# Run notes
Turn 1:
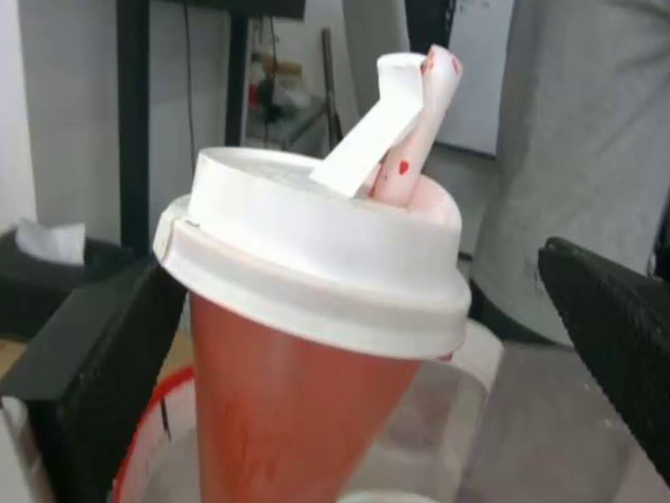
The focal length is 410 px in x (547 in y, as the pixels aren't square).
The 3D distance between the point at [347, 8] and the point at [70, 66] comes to 4 feet.
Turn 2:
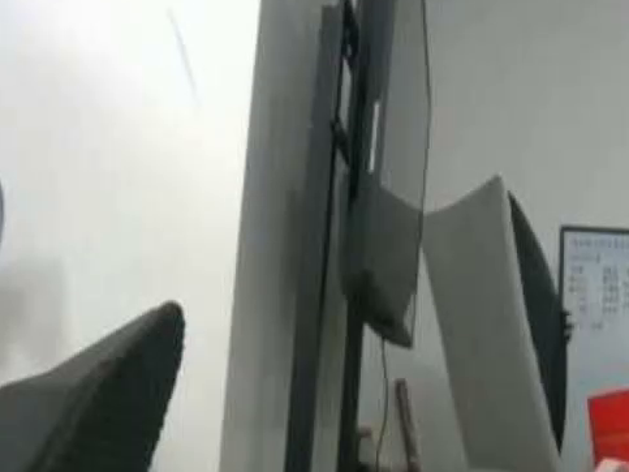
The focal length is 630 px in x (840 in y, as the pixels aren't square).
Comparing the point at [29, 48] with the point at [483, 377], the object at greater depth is the point at [483, 377].
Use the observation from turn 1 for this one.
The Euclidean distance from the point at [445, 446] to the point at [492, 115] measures 7 feet.
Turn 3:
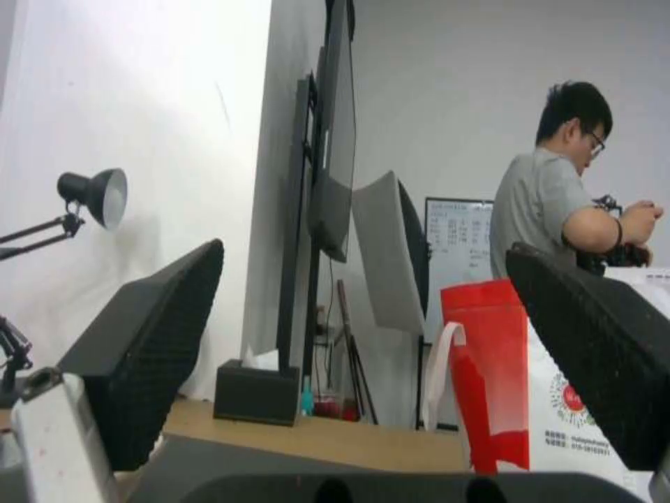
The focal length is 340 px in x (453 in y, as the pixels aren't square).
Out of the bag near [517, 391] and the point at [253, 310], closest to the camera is the bag near [517, 391].
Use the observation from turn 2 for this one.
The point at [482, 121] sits 11 feet from the camera.
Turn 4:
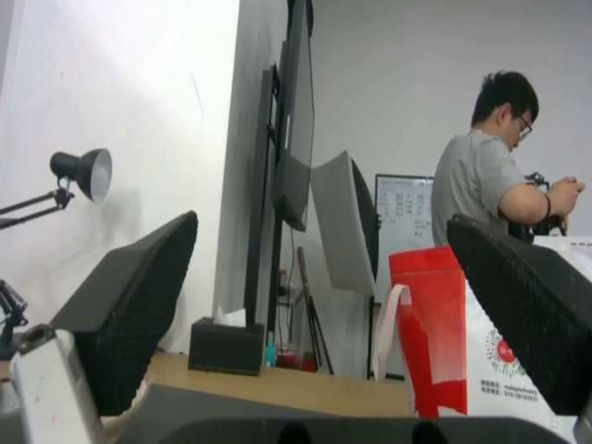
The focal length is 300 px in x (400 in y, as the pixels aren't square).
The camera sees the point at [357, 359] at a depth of 10 feet.
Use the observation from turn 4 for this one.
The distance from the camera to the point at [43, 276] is 3 feet.
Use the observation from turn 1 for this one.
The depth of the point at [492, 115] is 8 feet.
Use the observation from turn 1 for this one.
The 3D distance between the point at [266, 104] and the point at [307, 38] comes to 3 feet.
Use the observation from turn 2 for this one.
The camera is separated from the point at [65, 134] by 4 feet.
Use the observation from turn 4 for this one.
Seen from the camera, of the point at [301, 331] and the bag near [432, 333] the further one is the point at [301, 331].
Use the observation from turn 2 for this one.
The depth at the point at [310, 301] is 4 feet.
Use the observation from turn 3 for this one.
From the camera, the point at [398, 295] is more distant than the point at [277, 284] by 2 feet.
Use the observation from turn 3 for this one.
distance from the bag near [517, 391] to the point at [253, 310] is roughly 3 feet
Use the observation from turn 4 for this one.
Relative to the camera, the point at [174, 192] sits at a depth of 3 feet.
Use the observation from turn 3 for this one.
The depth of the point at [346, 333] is 9 feet.
